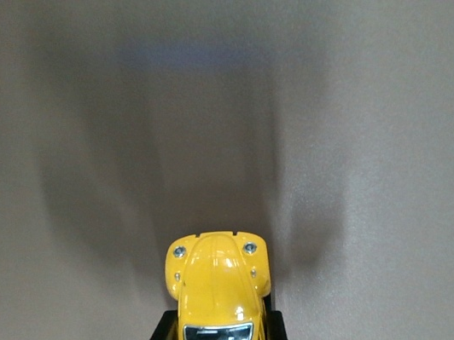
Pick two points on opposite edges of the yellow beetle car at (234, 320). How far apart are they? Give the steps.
Physical size ≈ 3.4 cm
Opposite edges: (179, 320), (265, 320)
Size in pixels = 265 − 179 = 86 px
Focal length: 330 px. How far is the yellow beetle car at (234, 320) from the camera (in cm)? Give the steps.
Distance from the camera = focal length × physical size / size in pixels = 330 × 3.4 / 86 = 13.0 cm
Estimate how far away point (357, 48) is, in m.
0.136
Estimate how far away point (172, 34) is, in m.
0.138
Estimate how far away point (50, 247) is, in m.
0.164
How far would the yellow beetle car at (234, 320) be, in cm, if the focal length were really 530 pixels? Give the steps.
Distance from the camera = focal length × physical size / size in pixels = 530 × 3.4 / 86 = 21.0 cm
